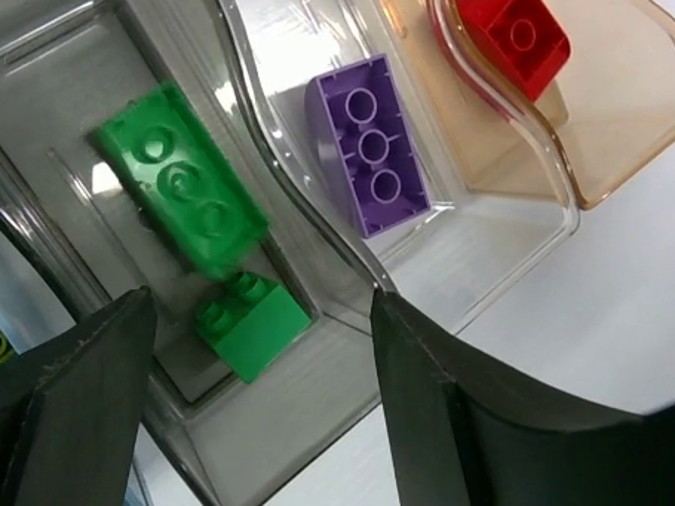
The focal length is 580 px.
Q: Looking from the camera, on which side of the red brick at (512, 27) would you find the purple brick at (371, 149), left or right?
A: left
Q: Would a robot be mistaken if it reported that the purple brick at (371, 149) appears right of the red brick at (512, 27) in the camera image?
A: yes
